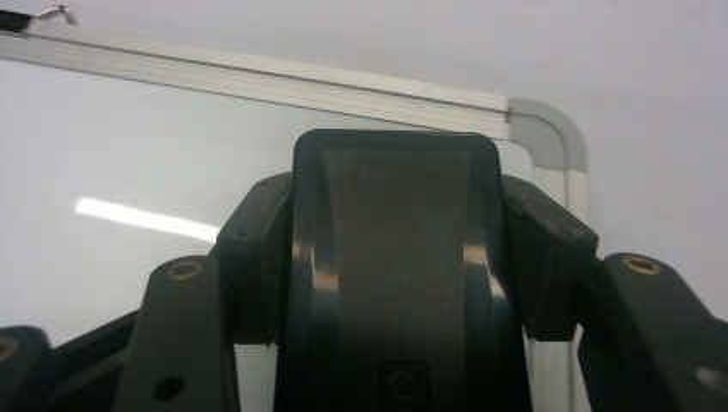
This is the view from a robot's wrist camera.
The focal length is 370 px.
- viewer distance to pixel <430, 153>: 4 inches
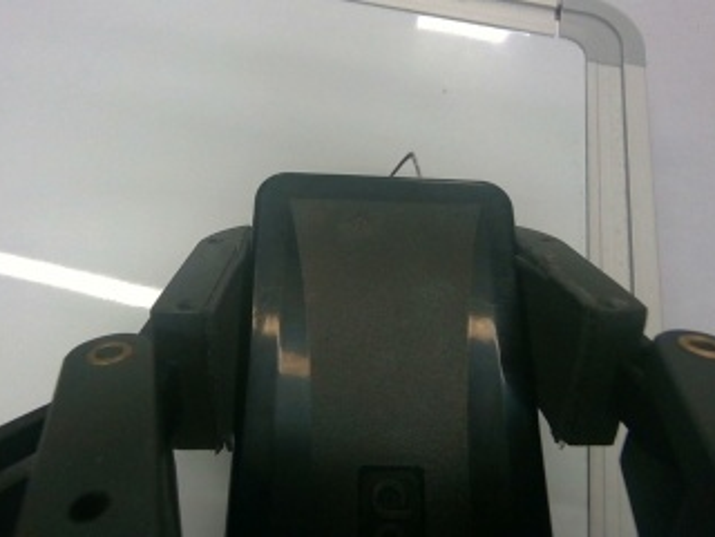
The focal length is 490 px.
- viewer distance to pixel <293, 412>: 3 inches
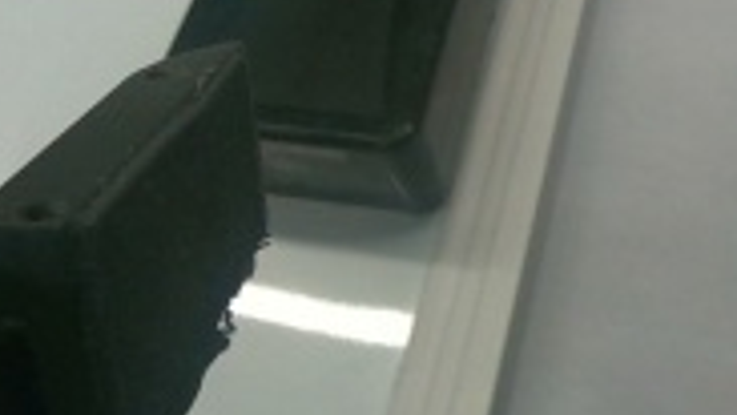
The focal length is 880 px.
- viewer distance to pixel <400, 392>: 6 inches
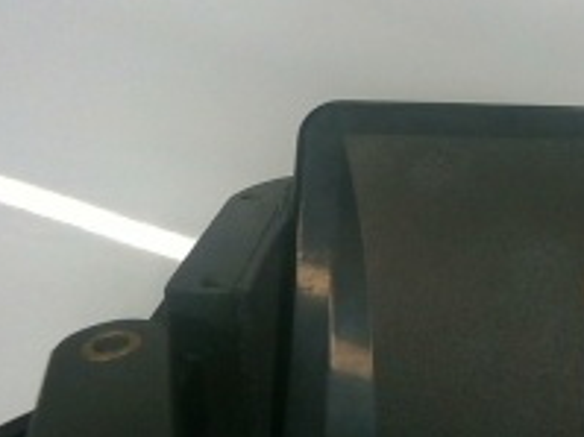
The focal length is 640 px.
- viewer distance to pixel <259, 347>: 3 inches
